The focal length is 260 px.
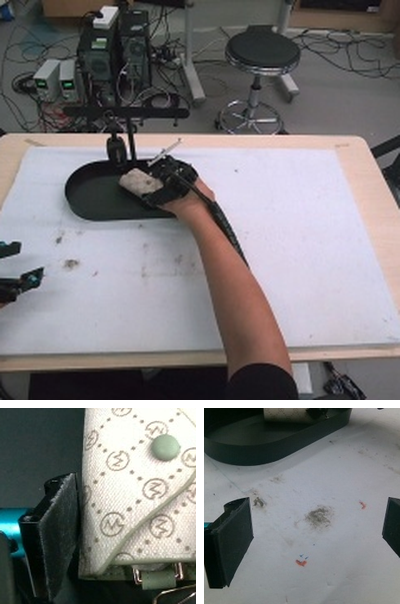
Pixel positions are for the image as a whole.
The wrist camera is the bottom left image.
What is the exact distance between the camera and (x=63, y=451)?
0.443ft

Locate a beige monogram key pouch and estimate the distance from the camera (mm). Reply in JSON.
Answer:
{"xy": [152, 474], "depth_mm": 84}

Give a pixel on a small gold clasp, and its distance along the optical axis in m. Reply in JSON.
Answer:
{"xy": [182, 591], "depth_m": 0.104}

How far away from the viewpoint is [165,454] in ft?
0.273

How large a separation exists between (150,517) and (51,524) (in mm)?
30

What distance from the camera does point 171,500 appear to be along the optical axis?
0.264ft

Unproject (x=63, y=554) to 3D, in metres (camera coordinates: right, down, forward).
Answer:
(-0.010, 0.015, 0.082)

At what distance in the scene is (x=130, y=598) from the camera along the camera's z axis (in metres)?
0.106

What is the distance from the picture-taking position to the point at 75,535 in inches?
3.59

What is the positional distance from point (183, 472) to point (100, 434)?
0.034 meters

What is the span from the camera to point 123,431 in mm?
93

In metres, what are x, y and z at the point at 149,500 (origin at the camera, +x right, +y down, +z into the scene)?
(0.016, -0.002, 0.082)

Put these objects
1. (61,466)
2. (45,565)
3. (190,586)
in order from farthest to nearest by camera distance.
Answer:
(61,466) → (190,586) → (45,565)

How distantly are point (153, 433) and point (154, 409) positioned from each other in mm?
11

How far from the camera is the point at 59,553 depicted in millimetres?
79

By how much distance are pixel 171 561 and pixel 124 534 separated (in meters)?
0.017

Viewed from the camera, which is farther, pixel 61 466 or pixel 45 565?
pixel 61 466

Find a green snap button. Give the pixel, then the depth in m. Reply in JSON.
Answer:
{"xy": [165, 447], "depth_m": 0.083}

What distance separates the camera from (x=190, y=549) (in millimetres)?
76

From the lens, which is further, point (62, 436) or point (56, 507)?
point (62, 436)
